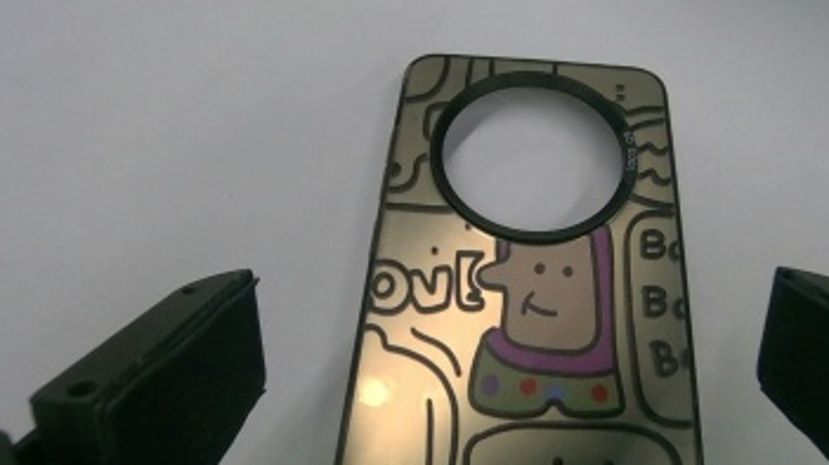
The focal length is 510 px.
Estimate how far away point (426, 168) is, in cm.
14.0
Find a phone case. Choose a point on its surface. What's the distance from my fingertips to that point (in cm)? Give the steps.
Where the fingertips would meet: at (500, 289), depth ≈ 11.4 cm
Phone case: at (520, 426), depth ≈ 11.2 cm
Forward = object depth − fingertip depth = 11.2 − 11.4 = -0.2 cm
Right of the fingertips ≈ 0.4 cm
Down from the fingertips ≈ 3.0 cm
Straight-line distance = √(forward² + right² + down²) = √((-0.2)² + 0.4² + 3.0²) = 3.0 cm
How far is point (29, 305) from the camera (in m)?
0.136
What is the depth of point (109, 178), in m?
0.152
